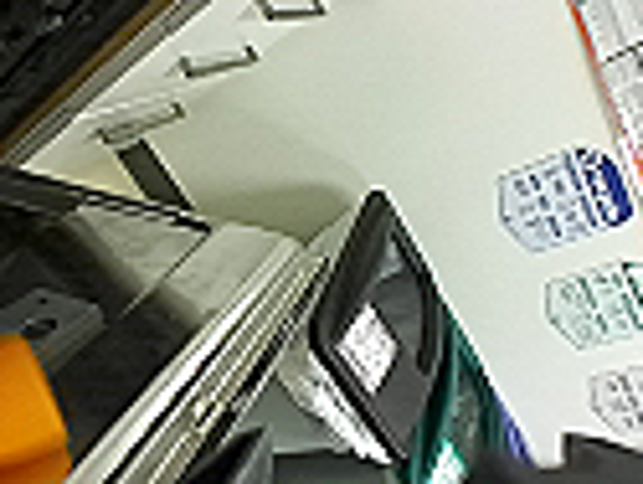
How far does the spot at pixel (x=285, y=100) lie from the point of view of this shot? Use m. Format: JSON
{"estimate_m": 1.08}
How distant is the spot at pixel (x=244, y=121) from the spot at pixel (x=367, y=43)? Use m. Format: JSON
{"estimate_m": 0.35}
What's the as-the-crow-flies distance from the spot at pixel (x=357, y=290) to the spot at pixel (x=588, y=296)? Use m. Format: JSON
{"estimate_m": 0.65}
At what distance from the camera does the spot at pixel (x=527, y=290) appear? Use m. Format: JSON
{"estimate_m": 1.11}
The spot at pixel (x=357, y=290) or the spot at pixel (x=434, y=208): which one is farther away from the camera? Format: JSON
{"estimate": "spot at pixel (x=434, y=208)"}
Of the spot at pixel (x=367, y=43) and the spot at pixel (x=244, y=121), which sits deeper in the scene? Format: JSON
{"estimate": "spot at pixel (x=244, y=121)"}
